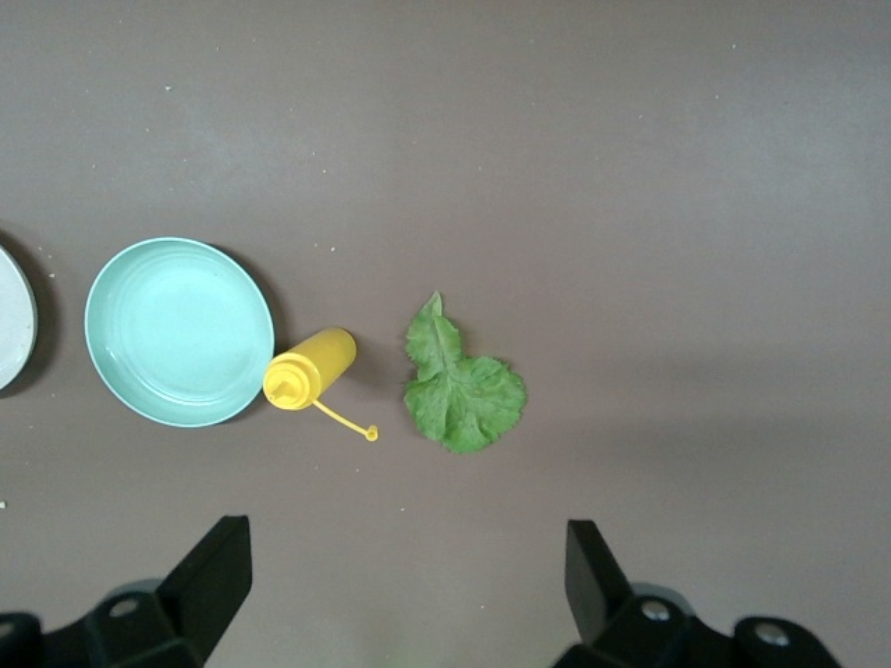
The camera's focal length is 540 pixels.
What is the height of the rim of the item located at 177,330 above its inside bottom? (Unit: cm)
about 1.9 centimetres
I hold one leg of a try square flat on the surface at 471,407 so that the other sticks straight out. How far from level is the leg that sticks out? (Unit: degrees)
about 85°
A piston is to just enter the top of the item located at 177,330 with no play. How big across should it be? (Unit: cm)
about 18.6 centimetres
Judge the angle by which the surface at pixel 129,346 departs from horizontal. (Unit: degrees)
about 13°
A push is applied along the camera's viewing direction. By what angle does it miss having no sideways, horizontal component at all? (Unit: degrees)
about 11°
